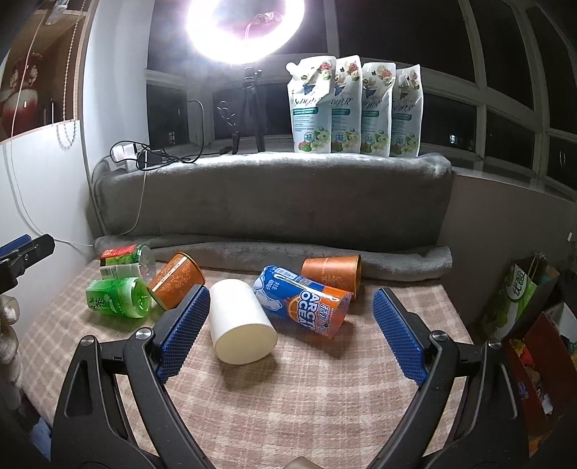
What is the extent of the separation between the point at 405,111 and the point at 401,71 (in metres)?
0.108

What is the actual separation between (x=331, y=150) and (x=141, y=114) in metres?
0.702

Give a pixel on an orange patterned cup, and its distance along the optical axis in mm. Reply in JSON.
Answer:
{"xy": [177, 280], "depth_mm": 304}

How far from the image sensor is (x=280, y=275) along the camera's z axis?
0.941ft

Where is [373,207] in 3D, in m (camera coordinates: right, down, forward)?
(0.143, -0.034, 0.361)

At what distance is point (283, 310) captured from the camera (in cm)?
27.1

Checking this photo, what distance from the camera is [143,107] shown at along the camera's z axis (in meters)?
0.608

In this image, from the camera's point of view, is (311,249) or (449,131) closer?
(311,249)

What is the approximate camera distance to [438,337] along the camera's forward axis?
0.209ft

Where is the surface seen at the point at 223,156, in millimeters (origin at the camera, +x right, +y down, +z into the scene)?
(-131, -141, 408)

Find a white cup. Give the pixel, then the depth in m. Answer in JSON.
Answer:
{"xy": [240, 325], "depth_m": 0.204}

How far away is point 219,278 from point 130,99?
27.79 inches

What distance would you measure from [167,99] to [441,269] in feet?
3.883

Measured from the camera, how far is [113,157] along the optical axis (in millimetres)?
391

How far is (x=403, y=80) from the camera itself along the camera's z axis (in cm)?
37.3

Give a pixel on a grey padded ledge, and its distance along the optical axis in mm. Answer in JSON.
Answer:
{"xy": [273, 201], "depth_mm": 385}

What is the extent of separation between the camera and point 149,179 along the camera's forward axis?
40.1cm

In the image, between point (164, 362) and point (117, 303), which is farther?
point (117, 303)

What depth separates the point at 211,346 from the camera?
25.2 centimetres

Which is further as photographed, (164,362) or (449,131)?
(449,131)
